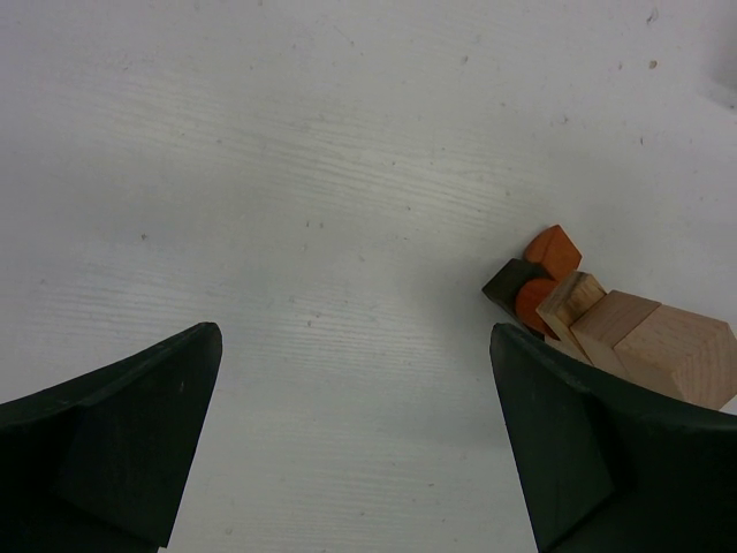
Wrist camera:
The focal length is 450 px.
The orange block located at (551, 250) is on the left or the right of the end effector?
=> right
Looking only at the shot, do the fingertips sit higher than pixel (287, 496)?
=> yes
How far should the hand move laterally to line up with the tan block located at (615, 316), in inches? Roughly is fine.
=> right: 5 in
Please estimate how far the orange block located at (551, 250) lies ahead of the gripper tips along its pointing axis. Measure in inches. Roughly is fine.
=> 4 in
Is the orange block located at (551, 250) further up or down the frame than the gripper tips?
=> up
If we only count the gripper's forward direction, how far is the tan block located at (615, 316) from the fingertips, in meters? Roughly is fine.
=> 0.04 m
